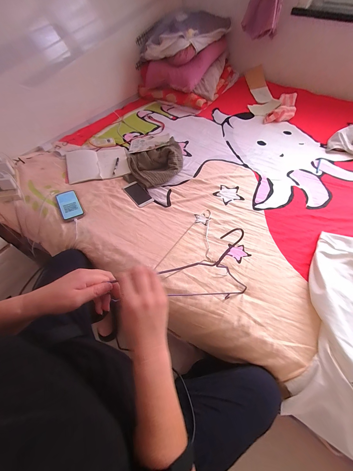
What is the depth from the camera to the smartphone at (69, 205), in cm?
75.6
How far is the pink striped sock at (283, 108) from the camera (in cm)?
125.6
